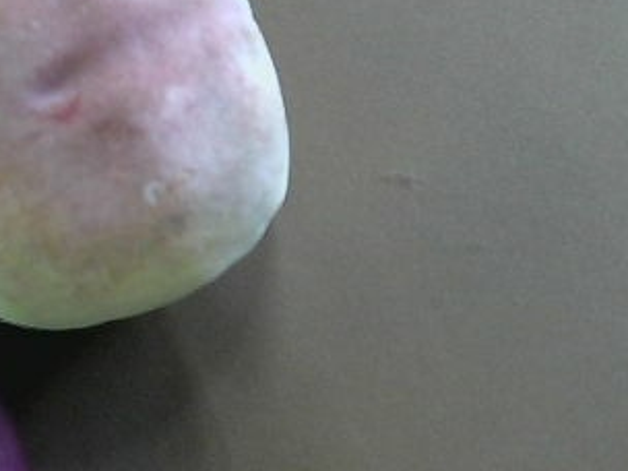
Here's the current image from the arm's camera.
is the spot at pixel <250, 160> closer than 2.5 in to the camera No.
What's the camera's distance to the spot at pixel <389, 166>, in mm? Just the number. 207
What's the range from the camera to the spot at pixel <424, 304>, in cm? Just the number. 20.4
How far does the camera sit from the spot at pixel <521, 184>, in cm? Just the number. 21.0
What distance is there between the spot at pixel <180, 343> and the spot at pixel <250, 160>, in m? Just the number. 0.061
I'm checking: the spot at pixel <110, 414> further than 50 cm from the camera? No.
